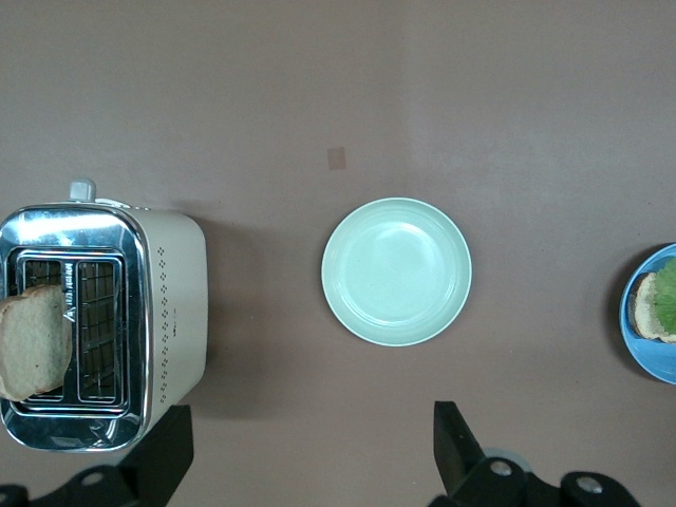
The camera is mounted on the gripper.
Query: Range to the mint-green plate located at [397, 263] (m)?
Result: 0.557 m
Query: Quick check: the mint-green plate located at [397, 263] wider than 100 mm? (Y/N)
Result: Y
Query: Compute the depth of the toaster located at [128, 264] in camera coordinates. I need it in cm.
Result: 38.9 cm
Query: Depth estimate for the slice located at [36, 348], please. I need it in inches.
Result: 15.2 in
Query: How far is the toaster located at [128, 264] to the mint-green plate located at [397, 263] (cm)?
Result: 32.7 cm
